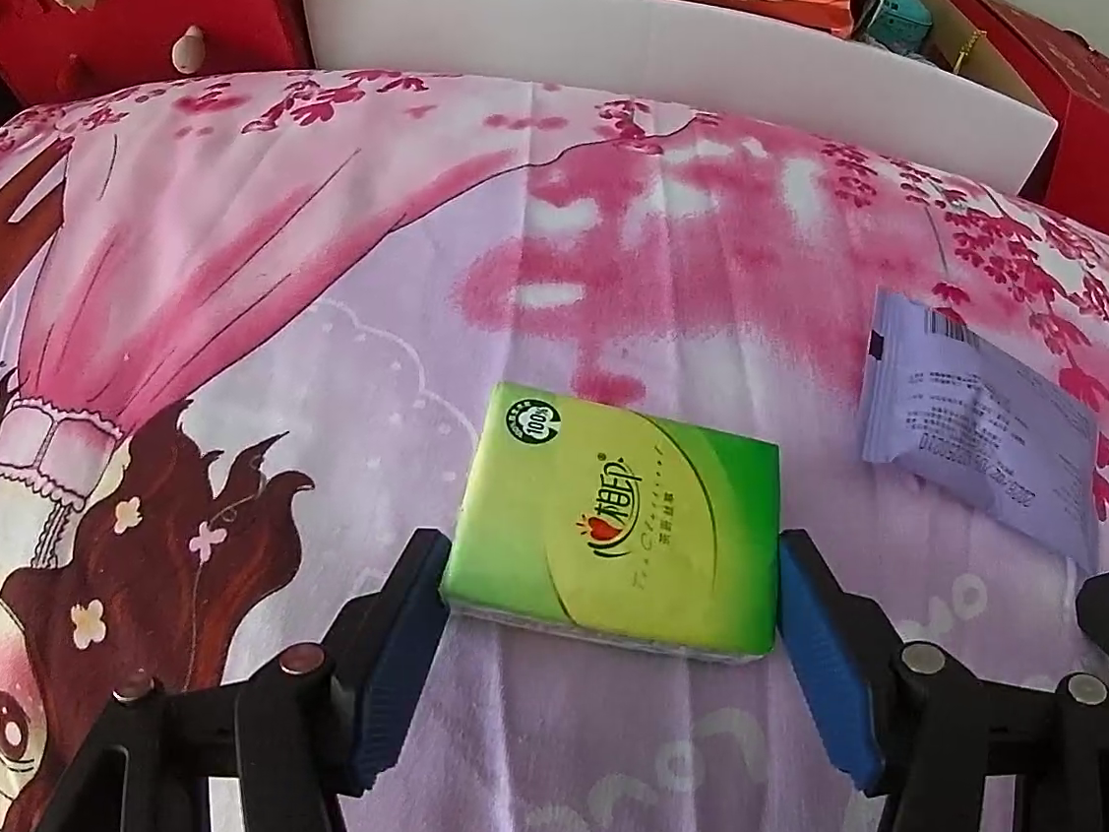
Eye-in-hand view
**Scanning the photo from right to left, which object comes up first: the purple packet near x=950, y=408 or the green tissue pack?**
The purple packet.

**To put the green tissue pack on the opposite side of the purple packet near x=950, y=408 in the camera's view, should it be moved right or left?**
Right.

